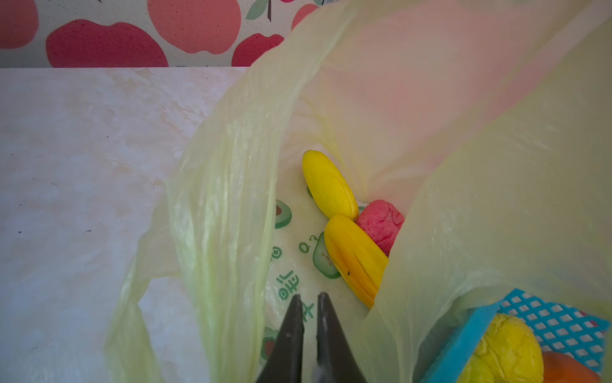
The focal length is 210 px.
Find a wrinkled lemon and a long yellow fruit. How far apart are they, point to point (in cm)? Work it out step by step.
Wrinkled lemon: at (508, 349), depth ~ 21.6 cm
Long yellow fruit: at (360, 259), depth ~ 25.1 cm
Gap in the image plane ~ 15.9 cm
Depth gap = 25.1 - 21.6 = 3.5 cm
Total distance = sqrt(gap in the image plane**2 + depth gap**2) = sqrt(15.9**2 + 3.5**2) = 16.3 cm
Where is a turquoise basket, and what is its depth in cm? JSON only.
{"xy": [549, 318], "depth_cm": 25.8}
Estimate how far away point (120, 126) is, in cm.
32.1
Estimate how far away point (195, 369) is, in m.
0.189
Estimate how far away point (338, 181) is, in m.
0.309
